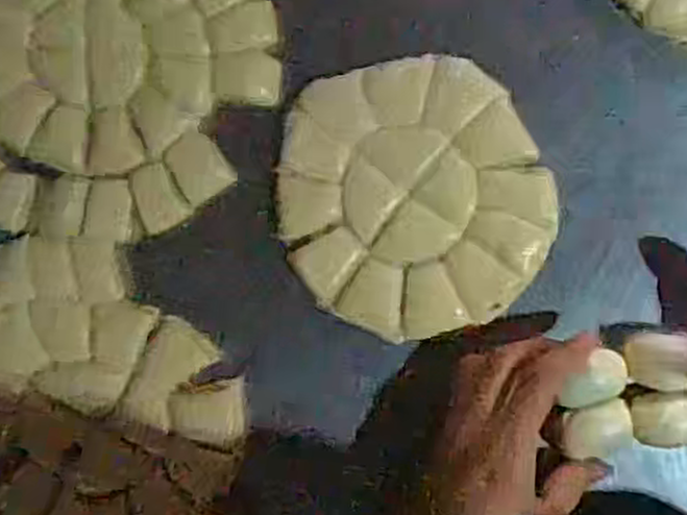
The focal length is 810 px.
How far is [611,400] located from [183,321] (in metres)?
0.27

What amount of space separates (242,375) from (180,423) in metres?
0.05

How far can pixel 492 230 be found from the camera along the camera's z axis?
49.0cm

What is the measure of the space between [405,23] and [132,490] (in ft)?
1.12

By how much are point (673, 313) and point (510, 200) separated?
0.380 ft

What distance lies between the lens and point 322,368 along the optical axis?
516mm

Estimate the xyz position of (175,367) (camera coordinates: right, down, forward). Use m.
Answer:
(-0.109, 0.071, 0.530)

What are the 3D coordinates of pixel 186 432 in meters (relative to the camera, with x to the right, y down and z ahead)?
(-0.101, 0.112, 0.529)

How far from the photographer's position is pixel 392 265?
50.4cm

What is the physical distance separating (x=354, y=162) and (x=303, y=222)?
0.166ft

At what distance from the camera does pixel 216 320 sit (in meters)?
0.53

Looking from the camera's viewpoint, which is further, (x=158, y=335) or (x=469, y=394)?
(x=158, y=335)

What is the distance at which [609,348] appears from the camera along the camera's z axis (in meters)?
0.49

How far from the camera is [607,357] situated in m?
0.49

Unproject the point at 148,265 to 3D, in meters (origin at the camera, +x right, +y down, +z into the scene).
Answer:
(-0.129, 0.005, 0.534)

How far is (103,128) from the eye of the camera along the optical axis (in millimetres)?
540

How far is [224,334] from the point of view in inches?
20.90

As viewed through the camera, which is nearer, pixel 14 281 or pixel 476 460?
pixel 476 460

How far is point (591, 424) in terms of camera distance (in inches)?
19.24

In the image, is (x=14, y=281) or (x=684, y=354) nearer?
(x=684, y=354)

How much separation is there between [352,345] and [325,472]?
0.08 metres
